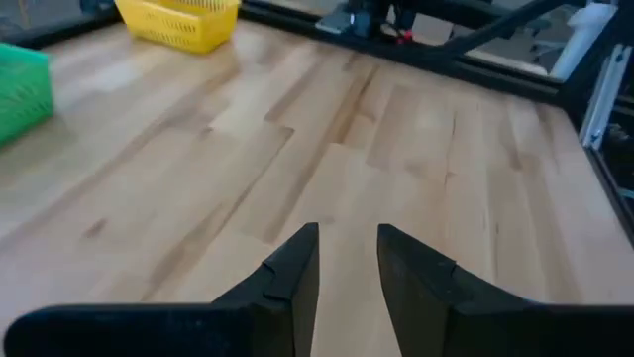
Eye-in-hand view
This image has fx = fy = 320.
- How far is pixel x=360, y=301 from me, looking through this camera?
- 23.2 cm
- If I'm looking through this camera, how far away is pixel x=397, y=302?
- 8.6 cm
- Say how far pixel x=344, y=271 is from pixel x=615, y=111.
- 53.7 cm
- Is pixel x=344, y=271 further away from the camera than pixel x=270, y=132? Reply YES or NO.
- NO
